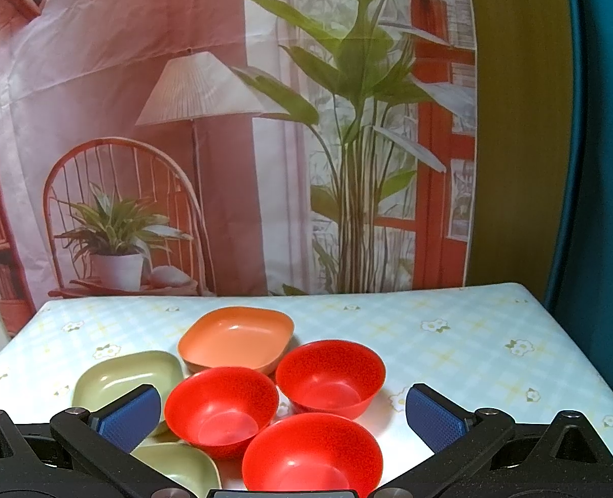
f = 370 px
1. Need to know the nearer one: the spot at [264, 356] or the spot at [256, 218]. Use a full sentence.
In this photo, of the spot at [264, 356] and the spot at [256, 218], the one closer to the camera is the spot at [264, 356].
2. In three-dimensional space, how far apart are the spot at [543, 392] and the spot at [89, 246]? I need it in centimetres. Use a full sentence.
Measured point to point, the spot at [543, 392] and the spot at [89, 246] are 87.8 cm apart.
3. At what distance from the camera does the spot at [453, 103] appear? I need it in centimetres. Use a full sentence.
The camera sees the spot at [453, 103] at a depth of 58.4 cm.
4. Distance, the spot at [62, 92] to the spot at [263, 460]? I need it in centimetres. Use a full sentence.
The distance separating the spot at [62, 92] and the spot at [263, 460] is roughly 76.7 cm.
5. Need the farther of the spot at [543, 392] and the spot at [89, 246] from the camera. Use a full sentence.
Of the spot at [543, 392] and the spot at [89, 246], the one sitting further away is the spot at [89, 246].
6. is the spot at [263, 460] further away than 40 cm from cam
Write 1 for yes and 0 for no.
0
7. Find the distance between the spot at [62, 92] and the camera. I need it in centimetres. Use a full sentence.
Along the camera's viewing axis, the spot at [62, 92] is 61.4 cm out.
